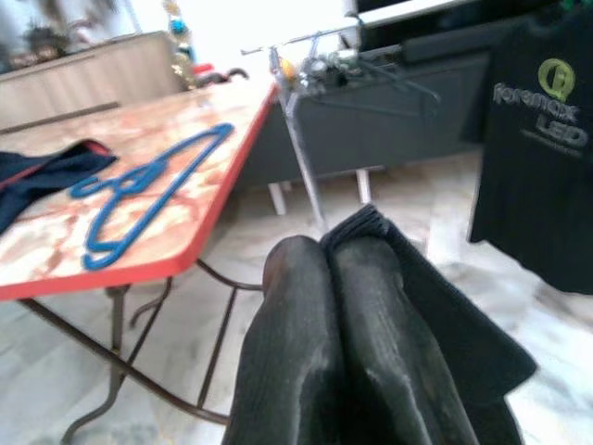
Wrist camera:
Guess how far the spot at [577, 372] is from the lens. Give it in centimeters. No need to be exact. About 89 cm.
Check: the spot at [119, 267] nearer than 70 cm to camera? Yep.
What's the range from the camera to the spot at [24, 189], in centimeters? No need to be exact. About 52 cm.
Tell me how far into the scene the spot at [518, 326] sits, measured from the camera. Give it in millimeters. About 1017 mm.
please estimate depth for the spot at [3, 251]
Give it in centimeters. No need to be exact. About 41 cm.
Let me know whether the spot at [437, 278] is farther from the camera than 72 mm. Yep.
